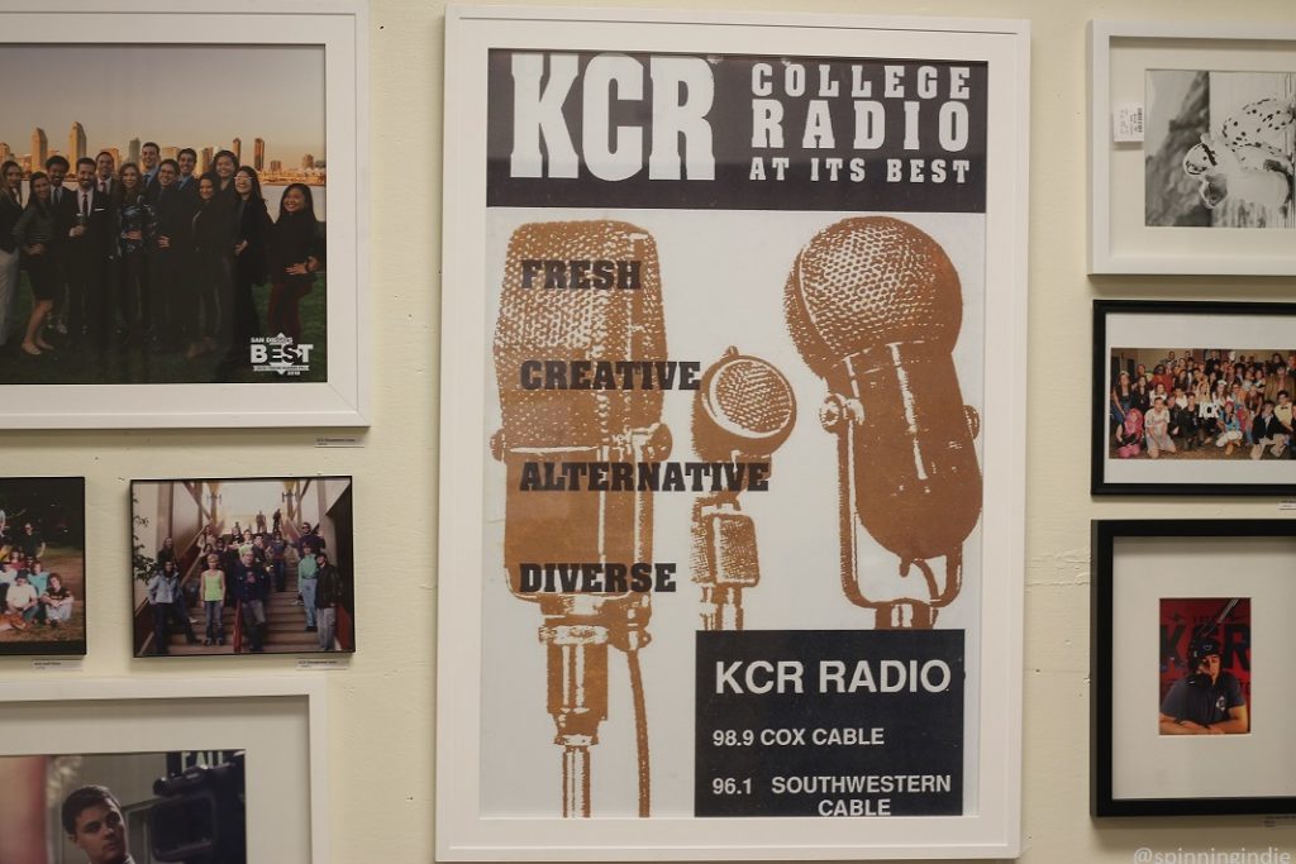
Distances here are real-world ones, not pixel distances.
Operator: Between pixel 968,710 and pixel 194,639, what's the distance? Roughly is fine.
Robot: As the crow flies, pixel 968,710 to pixel 194,639 is 3ft.
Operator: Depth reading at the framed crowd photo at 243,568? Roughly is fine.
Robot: The framed crowd photo at 243,568 lies at roughly 5ft from the camera.
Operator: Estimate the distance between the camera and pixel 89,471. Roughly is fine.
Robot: The distance from the camera to pixel 89,471 is 5ft.
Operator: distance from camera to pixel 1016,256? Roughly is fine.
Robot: The depth at pixel 1016,256 is 5ft.
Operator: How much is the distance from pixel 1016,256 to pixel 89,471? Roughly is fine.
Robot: The distance separating pixel 1016,256 and pixel 89,471 is roughly 4ft.
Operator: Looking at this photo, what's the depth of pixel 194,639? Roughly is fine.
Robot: The photo places pixel 194,639 at a depth of 5ft.
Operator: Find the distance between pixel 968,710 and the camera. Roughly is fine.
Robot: From the viewpoint of this photo, pixel 968,710 is 6ft away.
